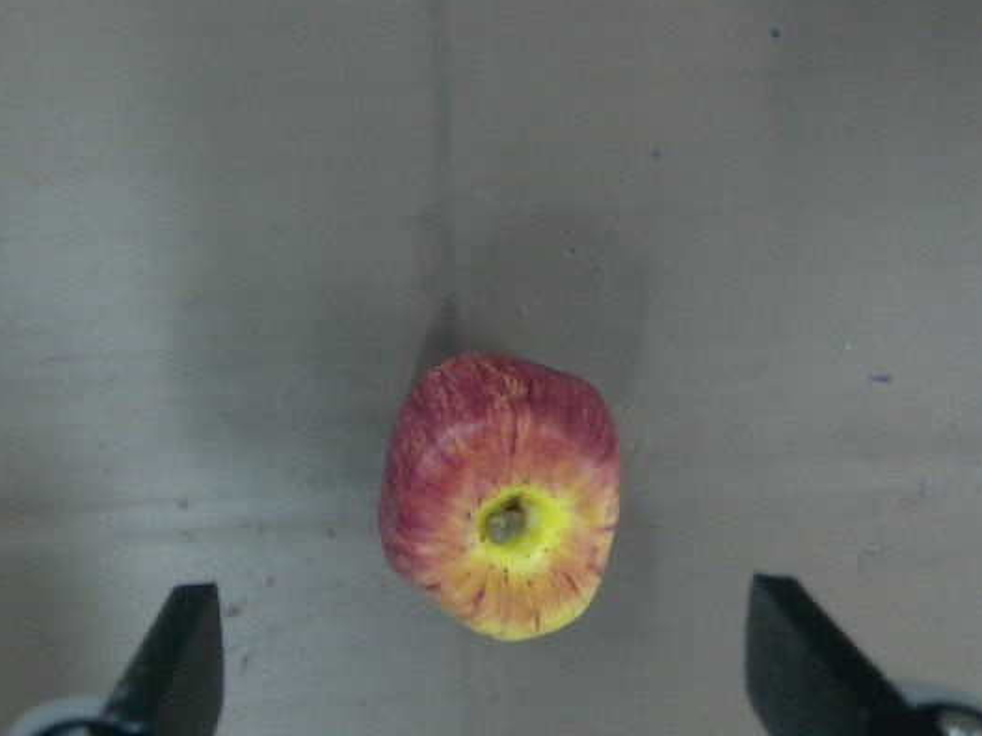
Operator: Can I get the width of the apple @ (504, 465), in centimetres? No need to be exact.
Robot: 6
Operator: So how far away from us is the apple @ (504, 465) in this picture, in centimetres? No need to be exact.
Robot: 20
